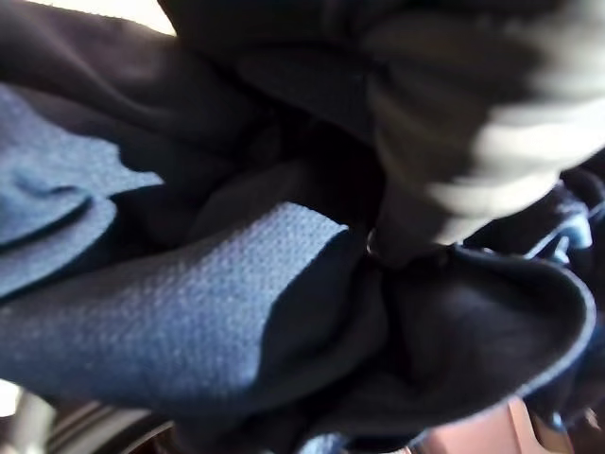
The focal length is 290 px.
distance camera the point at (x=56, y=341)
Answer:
Approx. 6.3 centimetres.
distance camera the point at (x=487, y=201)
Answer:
Approx. 5.8 centimetres.
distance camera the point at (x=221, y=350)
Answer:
Approx. 6.8 centimetres.
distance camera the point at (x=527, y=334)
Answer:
Approx. 6.5 centimetres.
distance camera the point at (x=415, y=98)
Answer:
Approx. 5.2 centimetres.
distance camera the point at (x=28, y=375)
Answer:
Approx. 6.5 centimetres.
